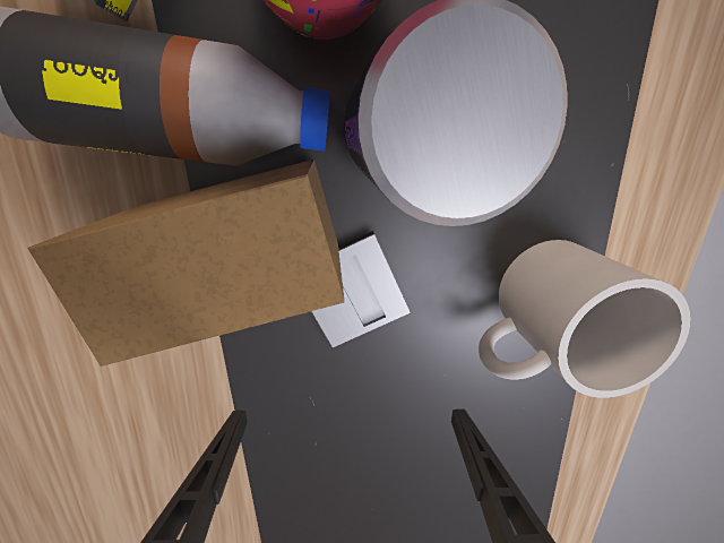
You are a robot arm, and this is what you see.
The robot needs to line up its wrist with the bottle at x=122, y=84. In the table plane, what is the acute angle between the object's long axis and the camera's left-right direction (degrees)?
7 deg.
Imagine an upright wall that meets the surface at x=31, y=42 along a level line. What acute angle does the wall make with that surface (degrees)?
62 deg.
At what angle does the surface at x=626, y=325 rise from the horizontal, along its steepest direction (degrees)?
90 deg.
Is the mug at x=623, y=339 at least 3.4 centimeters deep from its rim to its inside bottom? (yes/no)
Yes.
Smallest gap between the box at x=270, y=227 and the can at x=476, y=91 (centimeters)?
2.2 centimeters.
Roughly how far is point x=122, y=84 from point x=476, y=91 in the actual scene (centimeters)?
14.6 centimeters.
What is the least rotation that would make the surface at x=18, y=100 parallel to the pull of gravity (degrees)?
70 deg.
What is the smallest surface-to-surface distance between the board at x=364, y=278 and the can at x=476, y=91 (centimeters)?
3.1 centimeters.
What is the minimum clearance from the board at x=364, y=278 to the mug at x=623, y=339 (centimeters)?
5.2 centimeters.
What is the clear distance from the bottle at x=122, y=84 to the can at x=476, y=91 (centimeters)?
1.0 centimeters.
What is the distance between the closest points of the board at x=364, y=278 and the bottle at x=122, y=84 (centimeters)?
6.3 centimeters.
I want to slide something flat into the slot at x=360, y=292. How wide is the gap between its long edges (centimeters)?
1.8 centimeters.
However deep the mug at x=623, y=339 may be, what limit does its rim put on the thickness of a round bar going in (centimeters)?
6.7 centimeters.
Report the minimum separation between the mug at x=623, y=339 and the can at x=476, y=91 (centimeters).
8.6 centimeters.
